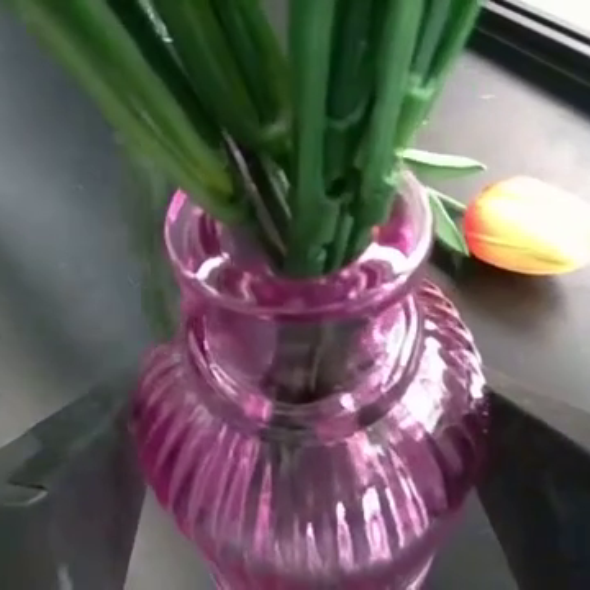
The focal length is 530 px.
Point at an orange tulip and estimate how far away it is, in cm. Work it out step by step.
Pixel: (530, 225)
Edges: (518, 273), (547, 184)
Apparent size = √((547 − 518)² + (273 − 184)²) = 94 px
Real size ≈ 3.5 cm
Distance from the camera = focal length × real size ÷ apparent size = 530 × 3.5 ÷ 94 = 19.7 cm
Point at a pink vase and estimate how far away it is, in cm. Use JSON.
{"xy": [308, 426], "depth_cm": 7.7}
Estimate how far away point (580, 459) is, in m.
0.068
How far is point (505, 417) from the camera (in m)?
0.084
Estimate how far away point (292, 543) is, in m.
0.077
